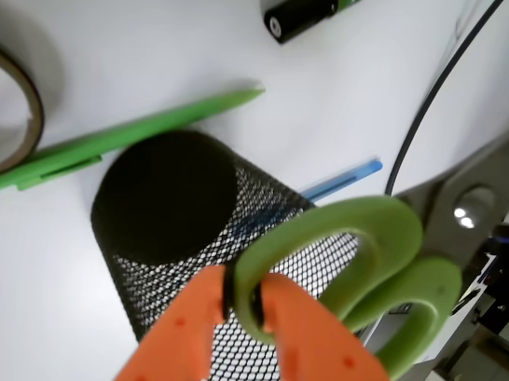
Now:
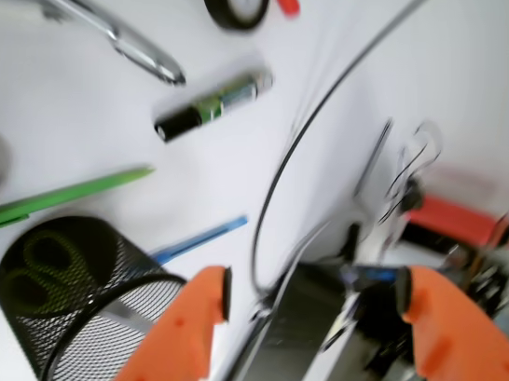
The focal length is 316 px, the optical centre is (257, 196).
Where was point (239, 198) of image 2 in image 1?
[371, 136]
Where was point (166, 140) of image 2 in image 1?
[282, 39]
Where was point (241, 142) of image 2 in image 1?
[386, 47]
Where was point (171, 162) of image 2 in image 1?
[286, 80]
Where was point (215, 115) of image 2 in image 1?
out of view
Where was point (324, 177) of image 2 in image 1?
[486, 106]
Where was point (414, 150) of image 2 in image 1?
out of view
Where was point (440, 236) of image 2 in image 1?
out of view
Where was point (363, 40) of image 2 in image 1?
out of view
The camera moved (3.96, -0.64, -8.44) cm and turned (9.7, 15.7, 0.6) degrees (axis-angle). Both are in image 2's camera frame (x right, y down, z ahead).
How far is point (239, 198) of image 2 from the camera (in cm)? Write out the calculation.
Match in image 1: (371, 136)
Lens distortion: small
Without the rotation = (371, 136) rotated by (-9.7, -15.7, -0.6) degrees = (278, 192)
Parallax in x = 278 - 239 = 39 px
Pixels from centre = 278 - 257 = 21 px
Depth = (focal length × move right - pixels from centre × move ahead) / parallax = (316 × 3.96 - 21 × (-8.44)) / 39 = (1251.36 - (-177.24)) / 39 = 1428.6 / 39 = 36.6 cm
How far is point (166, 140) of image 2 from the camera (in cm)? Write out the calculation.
Match in image 1: (282, 39)
Lens distortion: small
Without the rotation = (282, 39) rotated by (-9.7, -15.7, -0.6) degrees = (194, 100)
Parallax in y = 100 - 140 = -40 px
Pixels from centre = 100 - 196 = -96 px
Depth = (focal length × move down - pixels from centre × move ahead) / parallax = (316 × (-0.64) - (-96) × (-8.44)) / (-40) = (-202.24 - 810.24) / (-40) = -1012.48 / (-40) = 25.3 cm
